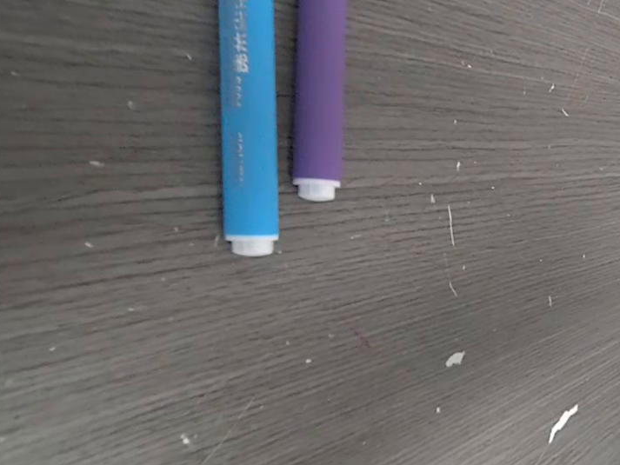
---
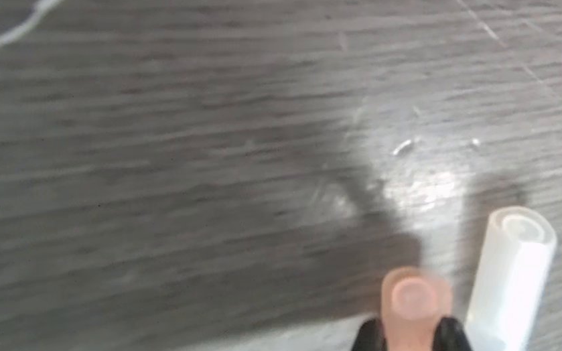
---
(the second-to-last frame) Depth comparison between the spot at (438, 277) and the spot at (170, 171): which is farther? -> The spot at (438, 277) is the more distant one.
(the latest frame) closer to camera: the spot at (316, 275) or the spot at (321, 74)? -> The closer one is the spot at (321, 74).
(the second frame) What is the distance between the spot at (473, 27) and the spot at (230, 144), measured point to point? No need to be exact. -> Roughly 2 inches in a straight line.
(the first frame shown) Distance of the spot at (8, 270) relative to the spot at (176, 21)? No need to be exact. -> Around 3 inches.
